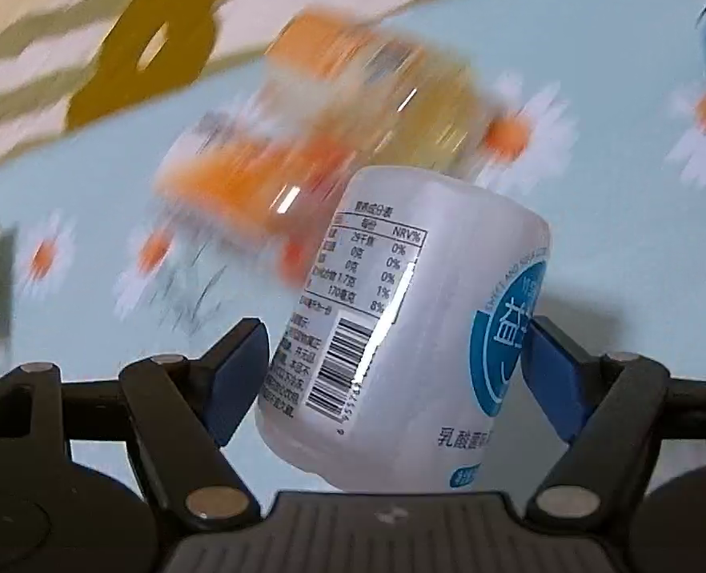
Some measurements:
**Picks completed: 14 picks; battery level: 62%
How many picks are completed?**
14 picks have been completed.

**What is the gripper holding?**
A white labelled bottle

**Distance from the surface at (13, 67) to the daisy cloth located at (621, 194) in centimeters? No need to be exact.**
87 centimetres.

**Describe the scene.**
A black gripper with blue pads is closed around a white bottle that has a barcode, a nutrition table and a blue logo. Behind it, blurry orange and yellow items in clear packaging lie on a light blue surface printed with white daisies. A striped, patterned area in cream and olive tones shows at the top left.

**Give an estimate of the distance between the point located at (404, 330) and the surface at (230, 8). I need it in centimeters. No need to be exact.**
54 centimetres.

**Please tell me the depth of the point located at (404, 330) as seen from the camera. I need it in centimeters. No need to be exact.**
11 centimetres.

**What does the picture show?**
A two-fingered gripper has a white labelled bottle between its jaws, above a light blue daisy-print surface with blurry orange and yellow items on it.

